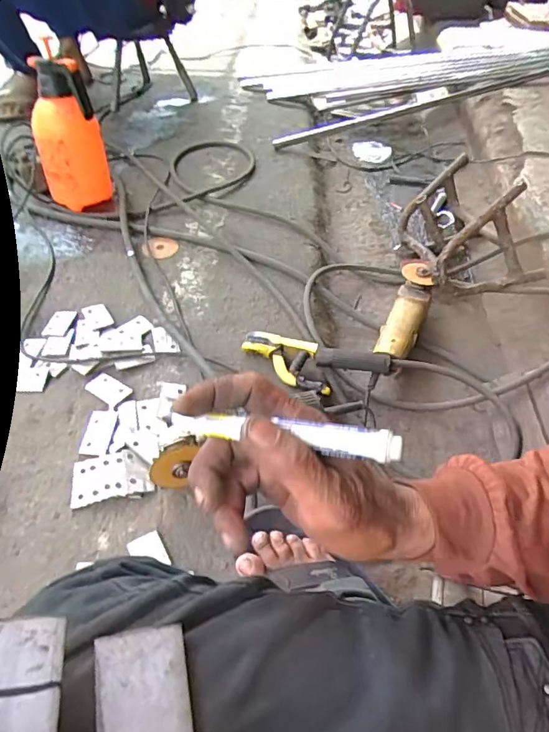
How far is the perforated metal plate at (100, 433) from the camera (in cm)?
71.4
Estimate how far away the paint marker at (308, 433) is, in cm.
25.1
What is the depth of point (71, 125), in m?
0.965
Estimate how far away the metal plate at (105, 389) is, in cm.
77.0
